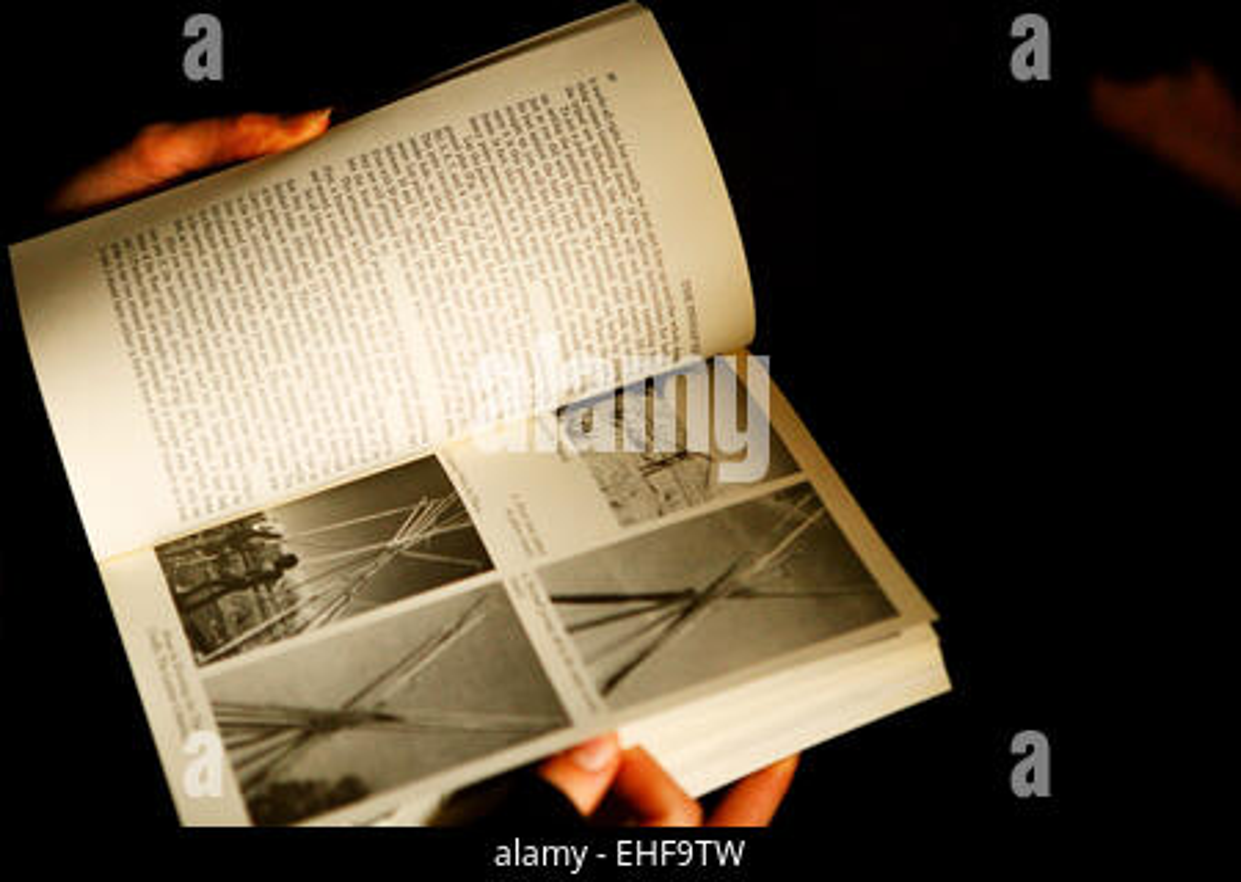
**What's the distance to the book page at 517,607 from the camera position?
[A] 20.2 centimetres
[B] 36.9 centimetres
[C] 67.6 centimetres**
[B] 36.9 centimetres

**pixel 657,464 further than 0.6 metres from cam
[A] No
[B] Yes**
[A] No

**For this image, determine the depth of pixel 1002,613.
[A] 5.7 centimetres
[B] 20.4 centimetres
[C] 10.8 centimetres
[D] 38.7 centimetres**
[D] 38.7 centimetres

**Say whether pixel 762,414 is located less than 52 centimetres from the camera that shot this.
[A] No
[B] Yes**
[B] Yes

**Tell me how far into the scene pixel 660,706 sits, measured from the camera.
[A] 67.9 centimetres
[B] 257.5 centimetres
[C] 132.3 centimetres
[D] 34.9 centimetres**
[D] 34.9 centimetres

